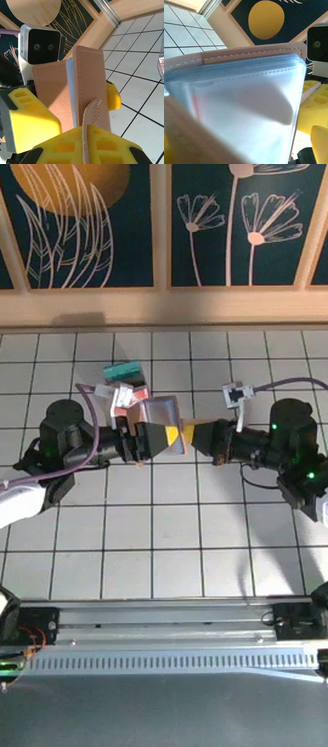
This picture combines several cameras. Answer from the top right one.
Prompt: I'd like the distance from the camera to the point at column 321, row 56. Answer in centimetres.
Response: 15.3

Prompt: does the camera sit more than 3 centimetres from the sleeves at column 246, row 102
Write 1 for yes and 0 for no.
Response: 1

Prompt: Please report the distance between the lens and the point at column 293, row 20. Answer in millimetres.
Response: 613

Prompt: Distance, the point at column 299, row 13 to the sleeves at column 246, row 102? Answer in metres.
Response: 0.662

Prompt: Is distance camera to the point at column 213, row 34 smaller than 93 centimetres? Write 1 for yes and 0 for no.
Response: 1

